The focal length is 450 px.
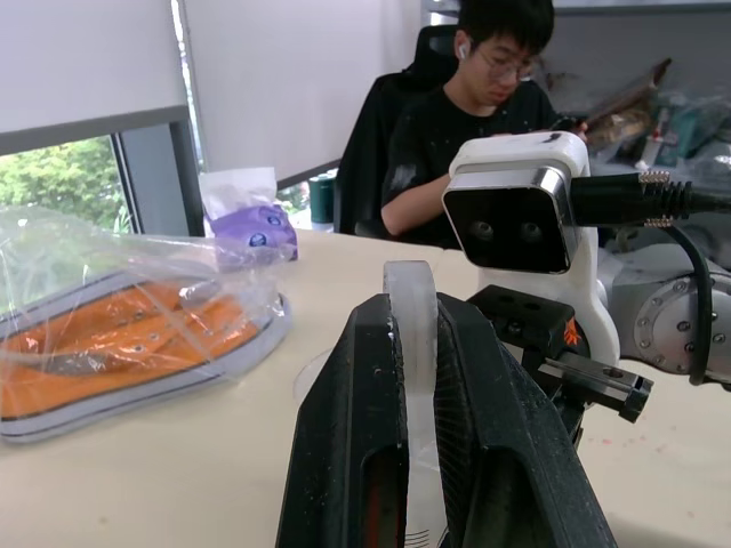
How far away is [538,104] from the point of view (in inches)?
41.18

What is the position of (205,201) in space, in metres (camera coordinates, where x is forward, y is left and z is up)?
(0.615, 0.219, 0.105)

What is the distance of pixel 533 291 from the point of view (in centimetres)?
18.1

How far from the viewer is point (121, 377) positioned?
14.72 inches

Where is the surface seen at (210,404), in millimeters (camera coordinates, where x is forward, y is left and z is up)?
(393, 135, -111)

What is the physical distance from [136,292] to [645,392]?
0.405 m

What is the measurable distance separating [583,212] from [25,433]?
0.408 meters

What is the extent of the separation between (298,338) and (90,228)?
0.726 feet

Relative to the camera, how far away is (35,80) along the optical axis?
66.6cm

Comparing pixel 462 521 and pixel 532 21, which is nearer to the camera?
pixel 462 521

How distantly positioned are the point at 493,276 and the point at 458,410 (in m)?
0.129

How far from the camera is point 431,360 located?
0.299 feet

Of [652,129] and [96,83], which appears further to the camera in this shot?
[652,129]

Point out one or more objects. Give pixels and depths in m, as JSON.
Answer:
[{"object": "person", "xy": [480, 125], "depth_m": 1.018}]

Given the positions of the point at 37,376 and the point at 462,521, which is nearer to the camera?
the point at 462,521

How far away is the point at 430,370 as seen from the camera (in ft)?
0.302

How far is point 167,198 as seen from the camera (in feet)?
3.216

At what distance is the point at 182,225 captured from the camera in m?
1.002
